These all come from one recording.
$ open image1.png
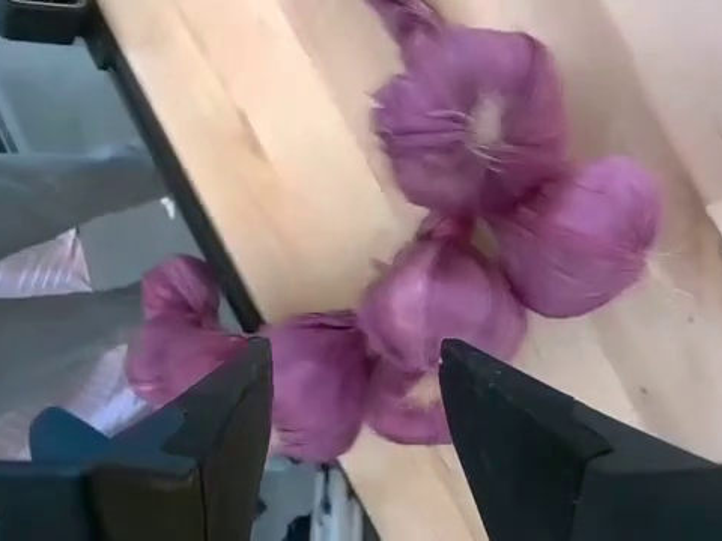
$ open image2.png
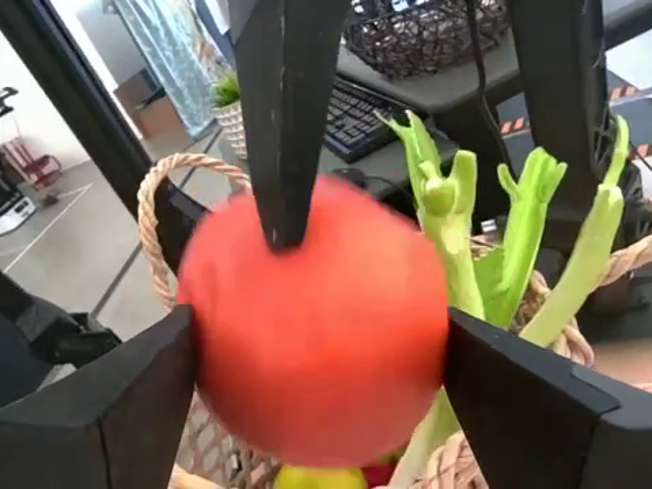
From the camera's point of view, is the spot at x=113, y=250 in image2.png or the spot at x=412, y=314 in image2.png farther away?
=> the spot at x=113, y=250 in image2.png
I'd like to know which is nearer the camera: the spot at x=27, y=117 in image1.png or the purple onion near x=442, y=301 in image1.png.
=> the purple onion near x=442, y=301 in image1.png
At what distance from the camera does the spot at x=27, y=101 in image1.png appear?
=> approximately 187.7 centimetres
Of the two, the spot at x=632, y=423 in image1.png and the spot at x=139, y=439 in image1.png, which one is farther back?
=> the spot at x=632, y=423 in image1.png
